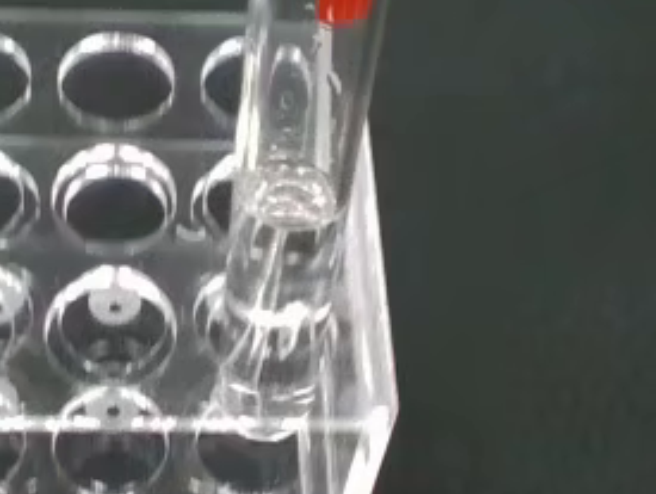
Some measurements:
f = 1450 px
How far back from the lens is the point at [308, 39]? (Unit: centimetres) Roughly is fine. about 18 cm
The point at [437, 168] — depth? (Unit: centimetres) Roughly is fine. about 34 cm
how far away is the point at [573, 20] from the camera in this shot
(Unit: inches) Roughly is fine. about 15 in
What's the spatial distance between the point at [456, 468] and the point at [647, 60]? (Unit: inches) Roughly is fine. about 5 in
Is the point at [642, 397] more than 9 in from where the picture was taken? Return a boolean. true
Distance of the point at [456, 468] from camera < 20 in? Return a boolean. true
